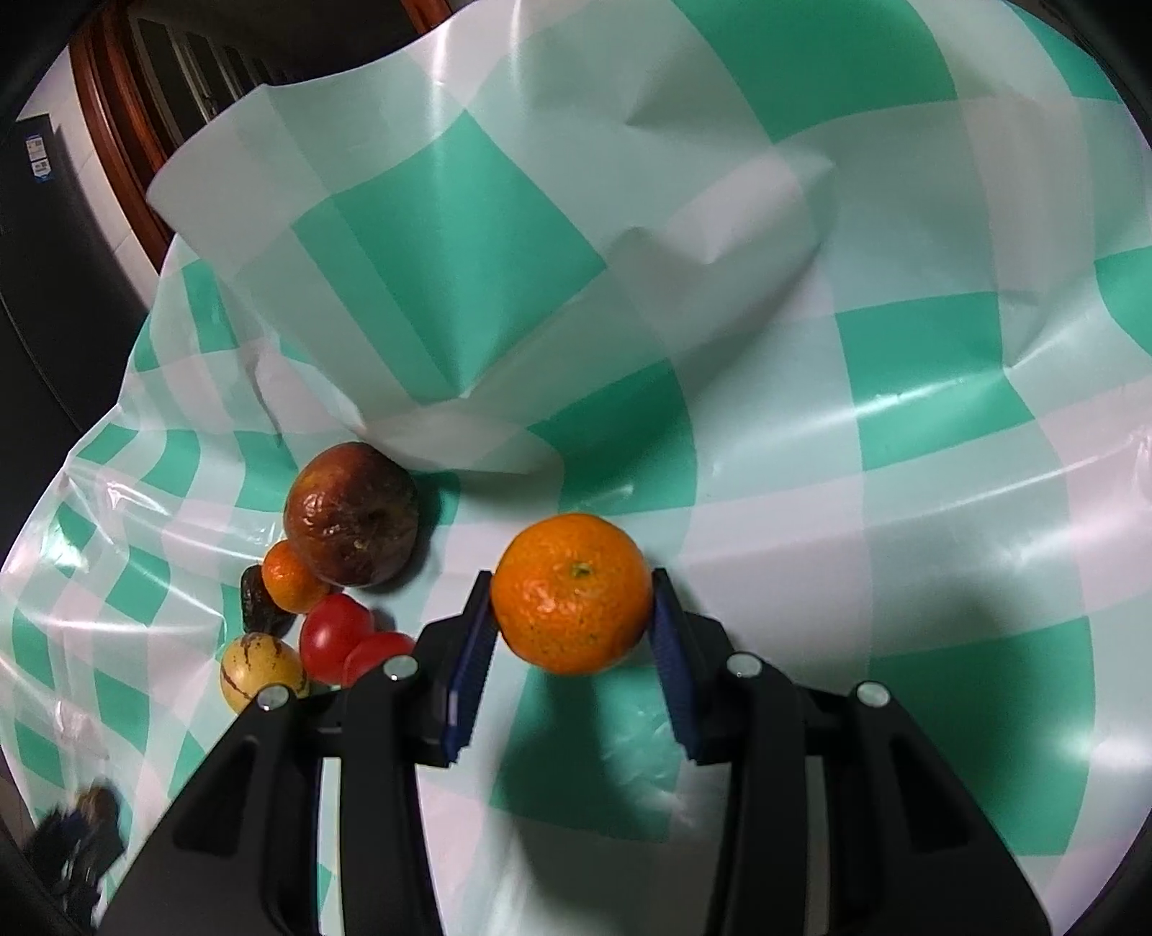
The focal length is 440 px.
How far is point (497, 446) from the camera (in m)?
0.16
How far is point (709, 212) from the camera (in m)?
0.09
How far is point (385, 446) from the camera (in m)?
0.16
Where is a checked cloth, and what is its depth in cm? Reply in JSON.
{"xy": [461, 238], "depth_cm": 8.2}
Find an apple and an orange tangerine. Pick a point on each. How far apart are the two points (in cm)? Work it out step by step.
Apple: pixel (352, 513), depth ≈ 16.4 cm
Orange tangerine: pixel (573, 592), depth ≈ 9.6 cm
Gap in the image plane ≈ 9.1 cm
Depth gap = 16.4 - 9.6 = 6.8 cm
Total distance = √(gap in the image plane² + depth gap²) = √(9.1² + 6.8²) = 11.4 cm
